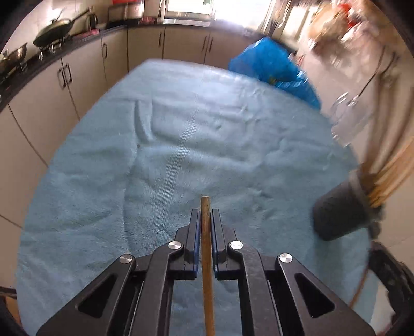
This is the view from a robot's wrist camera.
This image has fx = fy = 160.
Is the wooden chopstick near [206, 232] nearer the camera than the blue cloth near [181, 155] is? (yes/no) yes
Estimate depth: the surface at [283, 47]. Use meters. 0.931 meters
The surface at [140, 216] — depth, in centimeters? 15.4 centimeters
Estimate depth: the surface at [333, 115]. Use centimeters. 55.7 centimeters
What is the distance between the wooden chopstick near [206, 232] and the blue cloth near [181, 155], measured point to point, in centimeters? 12.4 centimeters
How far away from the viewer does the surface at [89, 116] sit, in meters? 0.213 meters
